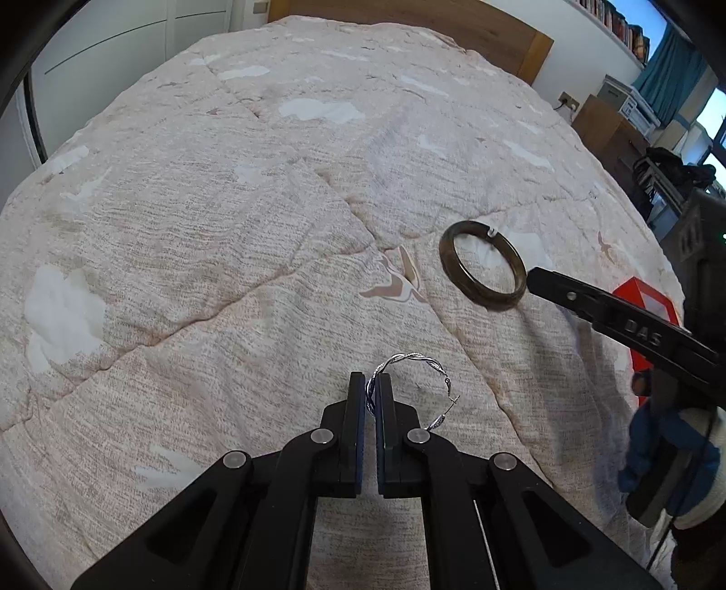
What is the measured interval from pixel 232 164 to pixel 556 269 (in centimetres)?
29.1

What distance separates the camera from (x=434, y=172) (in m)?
0.24

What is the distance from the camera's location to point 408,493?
0.06 metres

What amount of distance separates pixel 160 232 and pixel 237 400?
11.6cm

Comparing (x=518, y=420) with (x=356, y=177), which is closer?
(x=518, y=420)

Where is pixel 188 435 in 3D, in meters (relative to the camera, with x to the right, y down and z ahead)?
(-0.085, 0.059, 0.101)

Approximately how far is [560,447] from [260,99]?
473mm

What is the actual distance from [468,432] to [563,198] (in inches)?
15.25

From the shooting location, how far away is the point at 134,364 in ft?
0.34

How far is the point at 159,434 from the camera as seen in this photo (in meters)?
0.10

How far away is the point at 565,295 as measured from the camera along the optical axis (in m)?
0.14

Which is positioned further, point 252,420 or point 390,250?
point 390,250

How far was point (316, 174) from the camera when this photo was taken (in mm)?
196

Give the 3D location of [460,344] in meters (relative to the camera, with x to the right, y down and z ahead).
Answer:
(0.053, 0.021, 0.157)

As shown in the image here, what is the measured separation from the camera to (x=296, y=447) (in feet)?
0.22

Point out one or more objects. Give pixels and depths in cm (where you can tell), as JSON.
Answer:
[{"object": "silver bracelet", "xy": [414, 356]}, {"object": "quilt", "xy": [203, 203], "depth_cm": 15.3}]

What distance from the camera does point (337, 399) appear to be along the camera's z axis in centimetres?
12.9

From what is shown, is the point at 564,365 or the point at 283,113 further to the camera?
the point at 283,113
